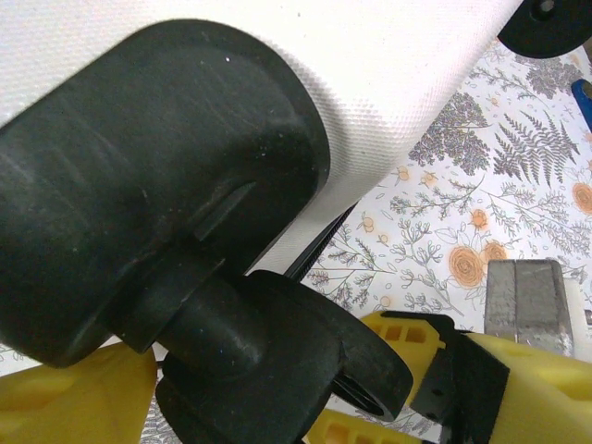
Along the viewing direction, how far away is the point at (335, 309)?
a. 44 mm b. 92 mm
b.
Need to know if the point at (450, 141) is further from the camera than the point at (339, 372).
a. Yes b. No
a.
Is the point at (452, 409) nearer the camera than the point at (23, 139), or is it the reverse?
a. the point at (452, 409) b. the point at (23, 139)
b.
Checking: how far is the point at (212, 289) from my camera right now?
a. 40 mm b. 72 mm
b.
